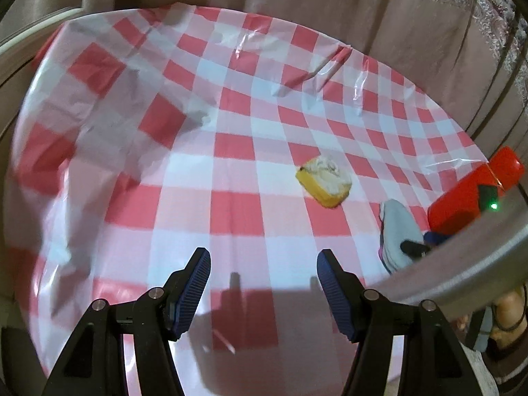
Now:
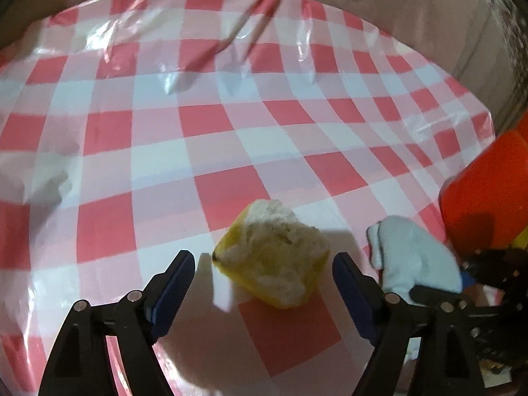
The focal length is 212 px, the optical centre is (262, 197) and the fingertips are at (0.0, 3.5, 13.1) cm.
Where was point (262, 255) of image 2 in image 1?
[322, 174]
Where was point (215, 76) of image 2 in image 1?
[301, 94]
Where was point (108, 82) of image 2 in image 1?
[236, 73]
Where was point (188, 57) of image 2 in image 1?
[287, 77]
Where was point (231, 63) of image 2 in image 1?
[311, 89]
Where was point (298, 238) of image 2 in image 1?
[340, 174]
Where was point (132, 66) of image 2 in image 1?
[252, 69]
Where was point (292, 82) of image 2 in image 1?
[346, 112]
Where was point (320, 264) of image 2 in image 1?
[348, 187]
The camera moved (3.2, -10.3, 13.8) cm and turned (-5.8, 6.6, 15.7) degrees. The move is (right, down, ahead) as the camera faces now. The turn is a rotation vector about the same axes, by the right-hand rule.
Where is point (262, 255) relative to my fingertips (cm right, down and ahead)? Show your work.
Same point in image 1: (322, 174)
Lens distortion: small
With the camera's turn undone = (322, 174) rotated by (5.8, -6.6, -15.7) degrees = (286, 141)
Shift in y = 141 - 255 = -114 px
Pixels from centre = 141 - 197 = -56 px
Depth = (focal length × move down - pixels from centre × move ahead) / shift = (212 × (-10.3) - (-56) × 13.8) / (-114) = (-2183.6 - (-772.8)) / (-114) = -1410.8 / (-114) = 12.4 cm
Right of the camera = (x - centre x) × depth / focal length = (262 - 262) × 12.4 / 212 = 0.0 cm
Down from the camera = (y - centre y) × depth / focal length = (255 - 197) × 12.4 / 212 = 3.4 cm
From the fingertips = (right, down, depth) - fingertips = (0.0, 3.4, 12.4) - (0.0, 3.5, 13.1) = (0.0, -0.1, -0.7) cm
Between the fingers? yes
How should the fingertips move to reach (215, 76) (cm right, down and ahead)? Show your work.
Same point in image 1: (301, 94)
Lens distortion: too large to triangulate
Depth ≈ 24.5 cm
Right of the camera ≈ -6.2 cm
Down from the camera ≈ -16.0 cm
From the fingertips = (right, down, depth) - fingertips = (-6.2, -16.0, 24.5) - (0.0, 3.5, 13.1) = (-6.2, -19.5, 11.4) cm
Between the fingers? no
